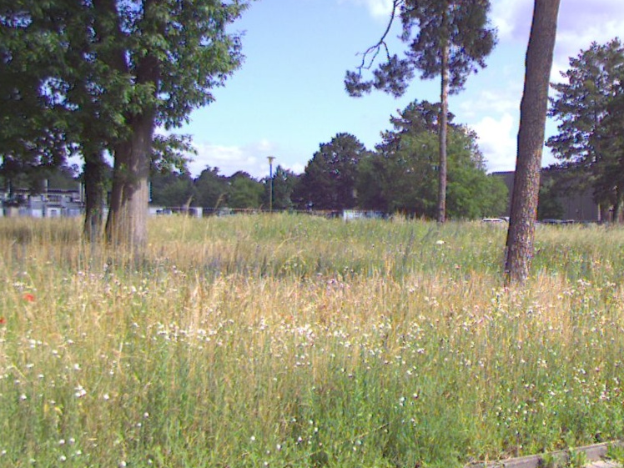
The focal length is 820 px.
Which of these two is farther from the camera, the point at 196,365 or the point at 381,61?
the point at 381,61

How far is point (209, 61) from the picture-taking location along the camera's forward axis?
25.1 m

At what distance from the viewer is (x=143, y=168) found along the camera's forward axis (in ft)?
86.8

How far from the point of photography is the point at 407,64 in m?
14.8

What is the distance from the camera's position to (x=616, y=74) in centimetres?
6324

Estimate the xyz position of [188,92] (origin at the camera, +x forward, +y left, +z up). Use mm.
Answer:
(25470, 3743, 4156)

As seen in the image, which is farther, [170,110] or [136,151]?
[170,110]

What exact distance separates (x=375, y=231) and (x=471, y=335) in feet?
76.8

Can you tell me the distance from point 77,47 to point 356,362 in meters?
21.7

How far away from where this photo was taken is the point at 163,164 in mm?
27846

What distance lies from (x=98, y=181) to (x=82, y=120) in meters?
5.15

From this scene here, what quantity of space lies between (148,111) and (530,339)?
2219 centimetres

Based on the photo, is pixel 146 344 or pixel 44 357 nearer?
pixel 44 357

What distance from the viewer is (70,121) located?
23587 mm

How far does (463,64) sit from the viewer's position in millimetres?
15703

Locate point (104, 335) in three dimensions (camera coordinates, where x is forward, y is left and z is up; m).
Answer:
(4.76, 1.17, -0.56)

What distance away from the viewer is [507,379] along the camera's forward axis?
558 centimetres

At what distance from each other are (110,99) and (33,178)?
381 inches

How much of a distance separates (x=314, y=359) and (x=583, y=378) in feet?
6.14

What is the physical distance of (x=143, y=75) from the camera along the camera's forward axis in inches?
1030

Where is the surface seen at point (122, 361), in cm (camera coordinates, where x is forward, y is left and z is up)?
(457, 103, -67)

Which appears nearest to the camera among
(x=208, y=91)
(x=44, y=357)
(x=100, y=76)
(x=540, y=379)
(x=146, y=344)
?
(x=44, y=357)

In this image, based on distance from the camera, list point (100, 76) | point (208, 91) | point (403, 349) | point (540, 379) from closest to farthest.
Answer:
1. point (540, 379)
2. point (403, 349)
3. point (100, 76)
4. point (208, 91)
